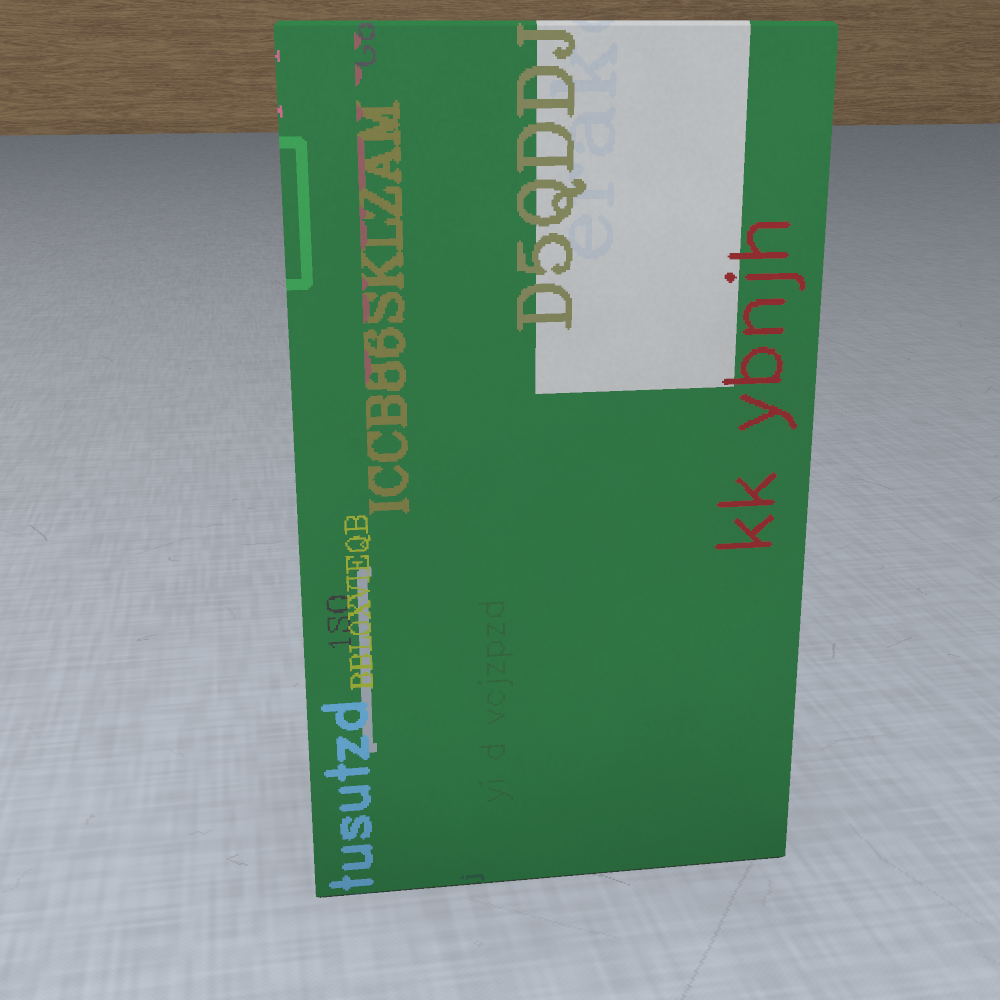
> depth from camera for the box near (551, 435)
[metres]
about 0.244m
> Any idea how far the box near (551, 435) is from the point at (518, 675)? [metres]
about 0.045m
> What's the camera's distance to the point at (518, 675)? [metres]
about 0.257m
